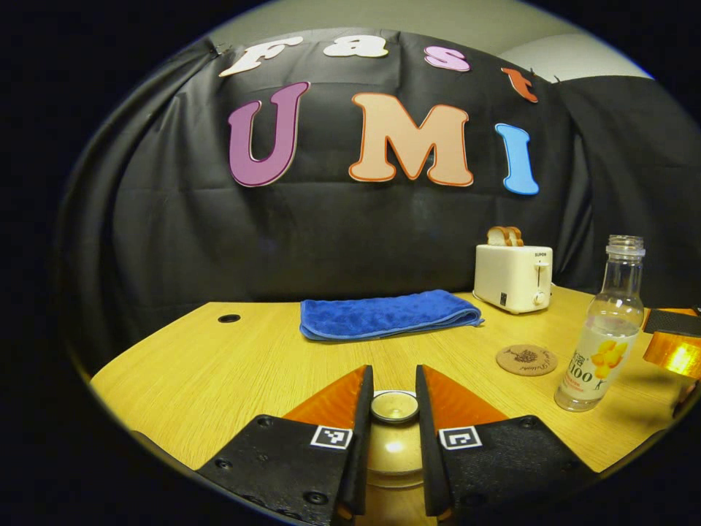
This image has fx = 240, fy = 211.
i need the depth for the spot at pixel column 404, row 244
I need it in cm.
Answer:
Roughly 57.7 centimetres.
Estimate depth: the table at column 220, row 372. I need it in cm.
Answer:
Roughly 25.1 centimetres.
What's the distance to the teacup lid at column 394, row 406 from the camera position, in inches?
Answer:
Roughly 3.6 inches.
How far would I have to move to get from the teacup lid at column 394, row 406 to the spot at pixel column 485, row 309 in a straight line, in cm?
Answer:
Roughly 46.5 centimetres.
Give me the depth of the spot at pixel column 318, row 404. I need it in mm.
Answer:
Roughly 89 millimetres.
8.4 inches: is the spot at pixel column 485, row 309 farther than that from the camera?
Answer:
Yes.
